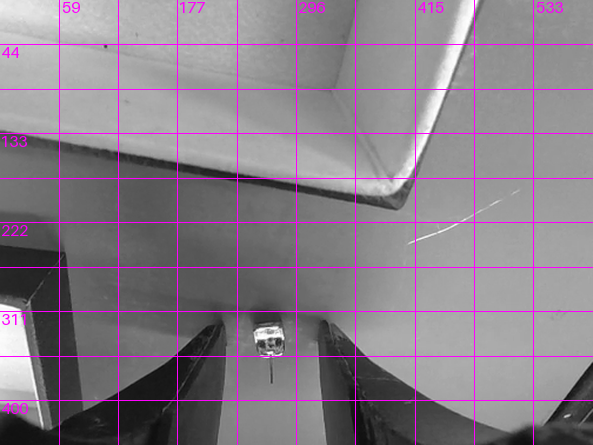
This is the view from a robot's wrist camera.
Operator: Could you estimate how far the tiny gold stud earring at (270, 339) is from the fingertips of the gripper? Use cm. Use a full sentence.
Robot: From the end effector fingertips to the tiny gold stud earring at (270, 339) it is 0.2 centimeters.
